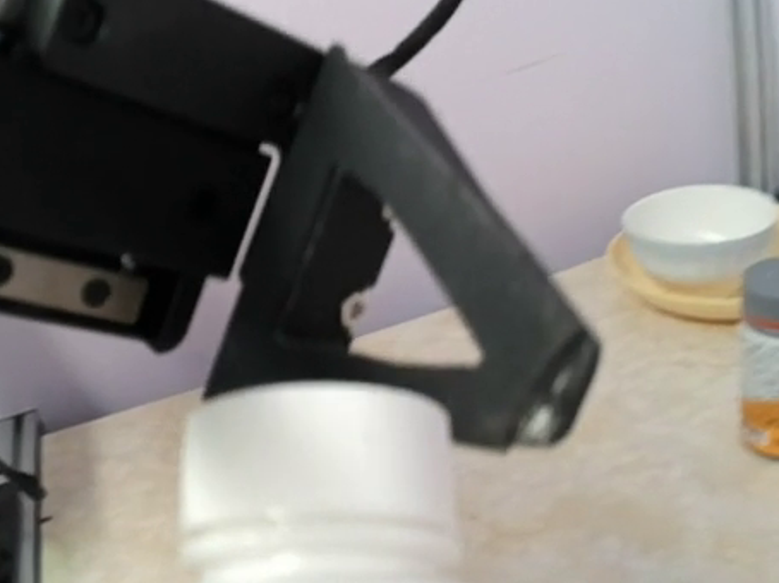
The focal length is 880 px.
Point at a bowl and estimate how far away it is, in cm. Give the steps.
Location: (731, 218)
Edge pixels: (625, 234), (774, 234)
Span in pixels = 774 - 625 = 149 px
True span ~ 11.1 cm
Distance from the camera = focal length * true span / span in pixels = 880 * 11.1 / 149 = 65.6 cm
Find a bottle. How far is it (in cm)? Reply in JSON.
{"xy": [320, 523], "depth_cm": 7.3}
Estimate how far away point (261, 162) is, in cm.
16.1
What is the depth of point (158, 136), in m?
0.147
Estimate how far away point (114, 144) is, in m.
0.142
